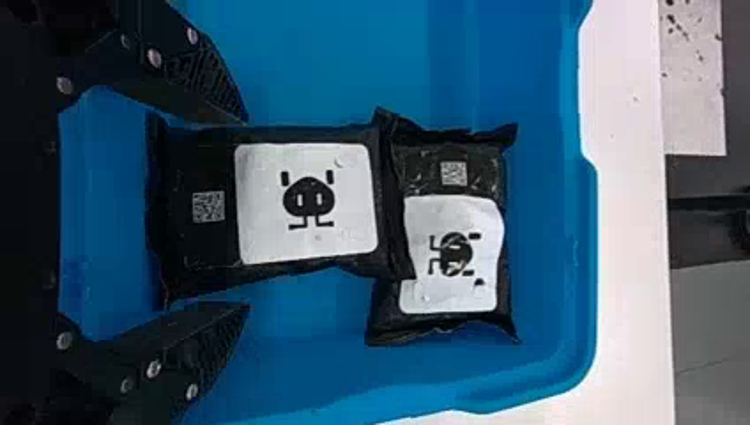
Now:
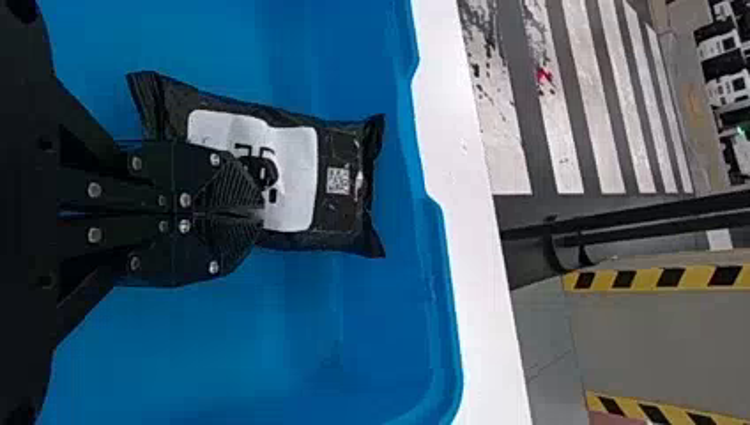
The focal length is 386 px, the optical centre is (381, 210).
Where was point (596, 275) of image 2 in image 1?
out of view
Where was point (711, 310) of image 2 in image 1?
out of view
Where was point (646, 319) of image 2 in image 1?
out of view
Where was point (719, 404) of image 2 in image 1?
out of view
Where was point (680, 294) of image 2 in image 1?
out of view
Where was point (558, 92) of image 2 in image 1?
out of view
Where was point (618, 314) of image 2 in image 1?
out of view
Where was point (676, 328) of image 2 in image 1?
out of view
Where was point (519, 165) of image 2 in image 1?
[712, 117]
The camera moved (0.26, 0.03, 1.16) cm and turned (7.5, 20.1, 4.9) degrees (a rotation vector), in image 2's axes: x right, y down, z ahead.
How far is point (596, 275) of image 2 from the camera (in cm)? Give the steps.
Match in image 1: out of view, so can't triangulate
Depth by eye ≈ 195.1 cm
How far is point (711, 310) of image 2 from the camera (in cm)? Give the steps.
Match in image 1: out of view, so can't triangulate
Depth by eye ≈ 161.9 cm
